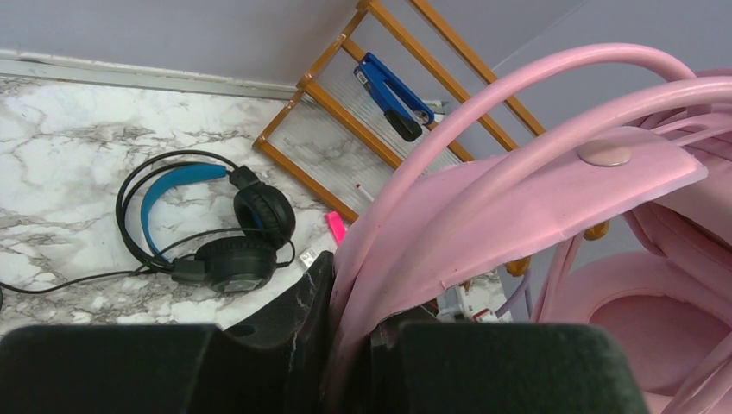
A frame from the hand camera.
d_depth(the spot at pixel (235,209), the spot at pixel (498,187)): 17.9 inches
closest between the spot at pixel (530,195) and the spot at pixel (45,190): the spot at pixel (530,195)
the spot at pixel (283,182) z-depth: 25.2 inches
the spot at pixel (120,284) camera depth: 18.4 inches
